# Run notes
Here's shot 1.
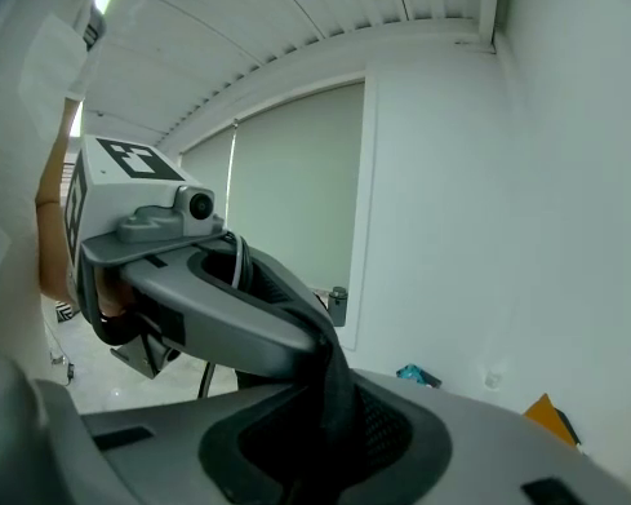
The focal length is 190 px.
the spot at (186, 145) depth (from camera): 9.2 ft
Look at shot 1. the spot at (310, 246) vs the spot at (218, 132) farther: the spot at (218, 132)
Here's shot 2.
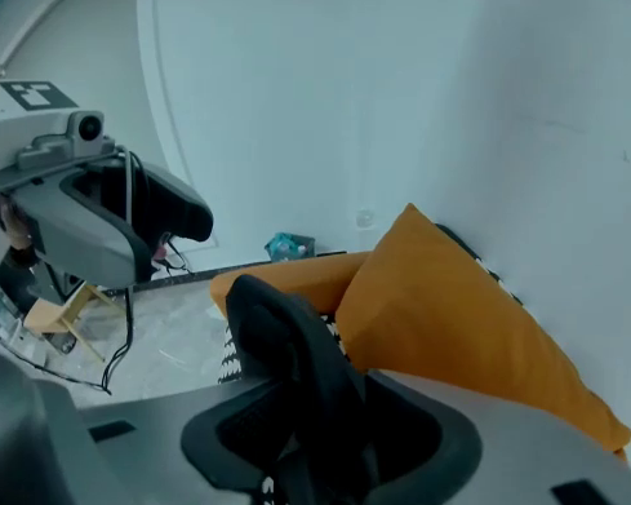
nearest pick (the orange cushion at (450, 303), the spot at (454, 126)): the orange cushion at (450, 303)
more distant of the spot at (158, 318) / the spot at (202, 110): the spot at (158, 318)
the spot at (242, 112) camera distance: 2.5 ft
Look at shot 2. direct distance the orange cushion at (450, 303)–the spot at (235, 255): 4.0 ft
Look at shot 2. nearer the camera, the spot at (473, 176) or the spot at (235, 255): the spot at (473, 176)
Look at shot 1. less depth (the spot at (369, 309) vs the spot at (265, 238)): the spot at (369, 309)
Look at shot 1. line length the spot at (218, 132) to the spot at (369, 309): 9.7 ft
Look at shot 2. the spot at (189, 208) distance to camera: 0.4 ft
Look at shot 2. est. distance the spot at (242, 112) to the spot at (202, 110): 0.6 ft
